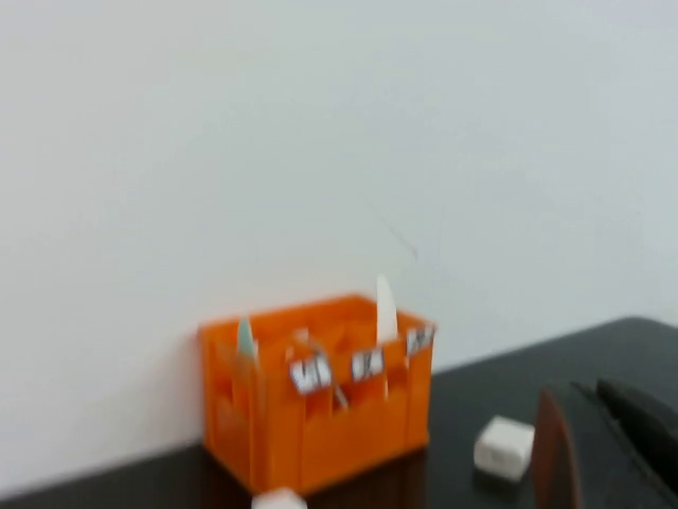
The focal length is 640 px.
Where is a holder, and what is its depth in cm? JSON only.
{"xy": [317, 434], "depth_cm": 55.7}
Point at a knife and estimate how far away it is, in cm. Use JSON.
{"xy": [386, 309], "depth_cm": 62.4}
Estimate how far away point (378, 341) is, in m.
0.59
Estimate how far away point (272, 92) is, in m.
0.60
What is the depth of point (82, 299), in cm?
55.4
